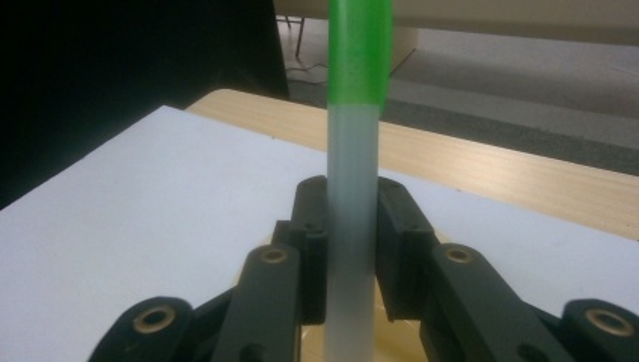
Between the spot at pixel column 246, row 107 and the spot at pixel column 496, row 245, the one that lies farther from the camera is the spot at pixel column 246, row 107.
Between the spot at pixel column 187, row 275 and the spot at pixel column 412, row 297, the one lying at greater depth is the spot at pixel column 187, row 275.
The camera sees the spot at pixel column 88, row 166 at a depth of 37 cm.
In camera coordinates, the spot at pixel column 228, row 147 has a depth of 36 cm.
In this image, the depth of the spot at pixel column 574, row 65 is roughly 169 cm.
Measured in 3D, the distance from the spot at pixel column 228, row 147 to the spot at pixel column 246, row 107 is 12 cm.
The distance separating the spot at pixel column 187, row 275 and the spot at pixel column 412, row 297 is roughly 22 cm.
